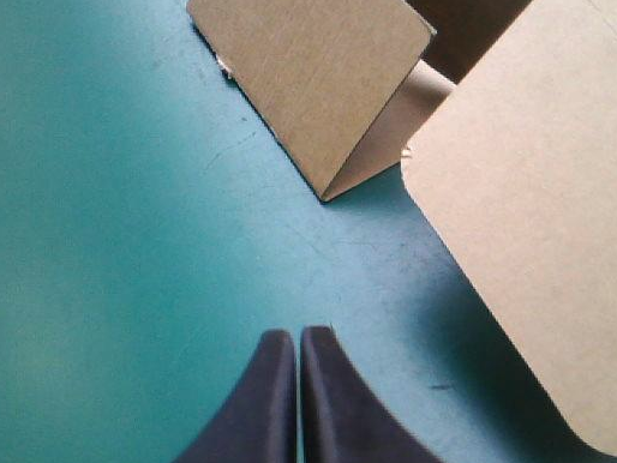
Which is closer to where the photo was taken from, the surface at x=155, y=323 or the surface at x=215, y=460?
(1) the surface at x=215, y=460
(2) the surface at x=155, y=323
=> 1
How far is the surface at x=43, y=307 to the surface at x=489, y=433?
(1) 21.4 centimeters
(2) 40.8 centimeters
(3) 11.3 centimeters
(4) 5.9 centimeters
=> 1
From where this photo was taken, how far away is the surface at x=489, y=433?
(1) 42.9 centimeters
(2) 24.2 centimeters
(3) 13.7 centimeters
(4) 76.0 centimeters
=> 2
